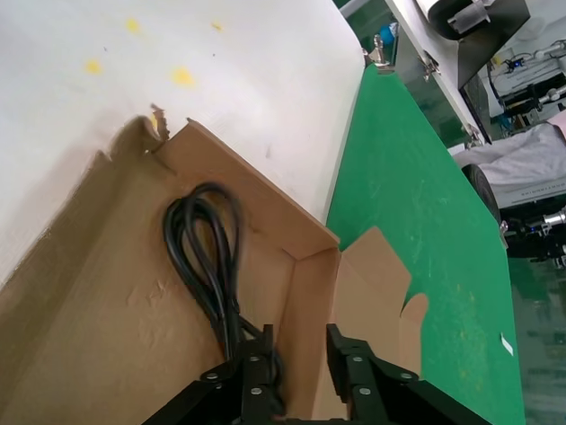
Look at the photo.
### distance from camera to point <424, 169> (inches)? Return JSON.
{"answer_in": 24.9}

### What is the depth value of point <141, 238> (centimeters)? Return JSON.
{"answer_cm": 24.8}

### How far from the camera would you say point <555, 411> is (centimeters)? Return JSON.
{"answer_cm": 283.8}

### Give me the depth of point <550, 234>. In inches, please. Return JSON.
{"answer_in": 85.5}

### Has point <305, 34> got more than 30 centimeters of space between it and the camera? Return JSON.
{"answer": true}

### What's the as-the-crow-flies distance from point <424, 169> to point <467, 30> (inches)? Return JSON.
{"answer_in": 26.4}

